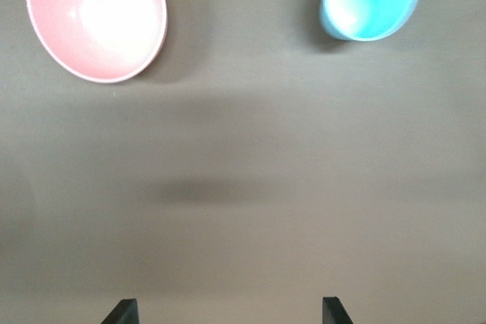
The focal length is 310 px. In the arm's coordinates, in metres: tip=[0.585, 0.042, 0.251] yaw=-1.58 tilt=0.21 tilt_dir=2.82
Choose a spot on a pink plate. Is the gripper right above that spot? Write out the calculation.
Pink plate: pixel (103, 36)
Where the gripper would land: (254, 173)
Gap right in the picture ≈ -0.171 m
Gap up in the picture ≈ 0.163 m
Picture right, in the arm's axes = (cos(yaw), sin(yaw)) = (cos(-1.58), sin(-1.58)) = (-0.009, -1.000)
Picture up, in the arm's axes = (-sin(yaw), cos(yaw)) = (1.000, -0.009)
Move = gap right × picture right + gap up × picture up = -0.171 × (-0.009, -1.000) + 0.163 × (1.000, -0.009) = (0.165, 0.170) m
Goal = tip + move = (0.585, 0.042) + (0.165, 0.170) = (0.750, 0.212) m
Distance to move = √(0.165² + 0.170²) = 0.237 m
Lined up (within 0.02 m)? 0.237 ≥ 0.02, so no
